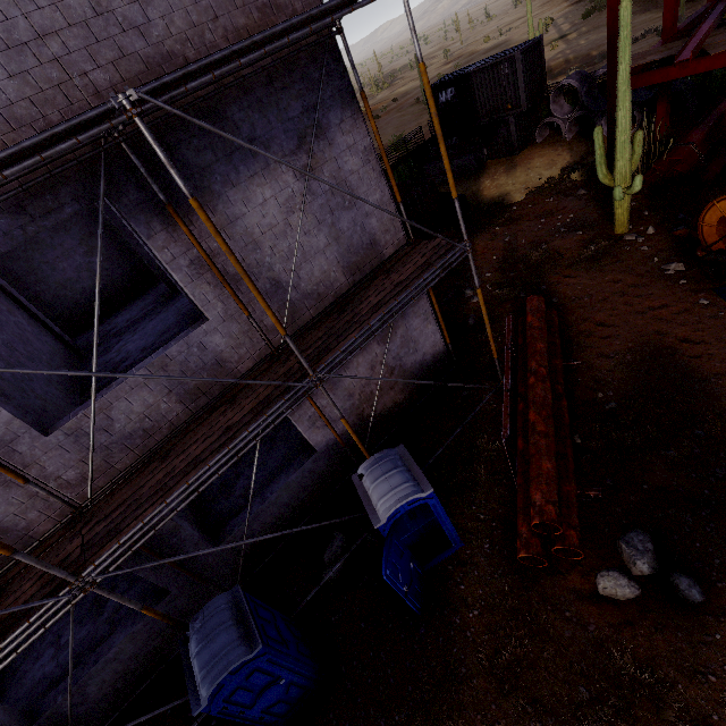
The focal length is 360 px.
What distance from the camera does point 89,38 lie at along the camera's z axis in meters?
4.49

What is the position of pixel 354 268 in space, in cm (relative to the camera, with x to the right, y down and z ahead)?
(-18, -203, 776)

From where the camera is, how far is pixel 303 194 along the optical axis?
648 centimetres

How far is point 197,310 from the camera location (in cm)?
991

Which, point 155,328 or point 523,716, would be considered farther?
point 155,328

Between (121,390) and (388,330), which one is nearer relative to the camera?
(121,390)

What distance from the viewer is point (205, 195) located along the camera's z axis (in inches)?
226

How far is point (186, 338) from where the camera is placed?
243 inches

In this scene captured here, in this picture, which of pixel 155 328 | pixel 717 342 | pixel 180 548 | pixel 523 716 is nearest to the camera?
pixel 523 716

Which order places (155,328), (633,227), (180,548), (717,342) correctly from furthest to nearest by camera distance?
(633,227) > (155,328) > (717,342) > (180,548)

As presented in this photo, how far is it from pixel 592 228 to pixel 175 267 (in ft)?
46.0

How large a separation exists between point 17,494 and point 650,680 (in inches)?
368

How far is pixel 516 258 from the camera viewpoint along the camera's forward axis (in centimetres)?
1388

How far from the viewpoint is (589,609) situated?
5.80 meters

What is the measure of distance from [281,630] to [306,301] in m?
5.96

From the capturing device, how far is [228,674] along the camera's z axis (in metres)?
5.09

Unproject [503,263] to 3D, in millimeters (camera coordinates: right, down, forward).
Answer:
(5352, -3792, 13867)

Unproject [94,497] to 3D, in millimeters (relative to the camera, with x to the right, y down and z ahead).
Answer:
(-4290, 2150, 5805)

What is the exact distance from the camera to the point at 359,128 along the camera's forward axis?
692 cm

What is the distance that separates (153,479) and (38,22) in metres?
5.93

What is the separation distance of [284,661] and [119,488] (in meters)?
3.77

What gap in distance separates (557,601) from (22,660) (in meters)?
12.4

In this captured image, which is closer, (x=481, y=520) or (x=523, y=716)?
(x=523, y=716)
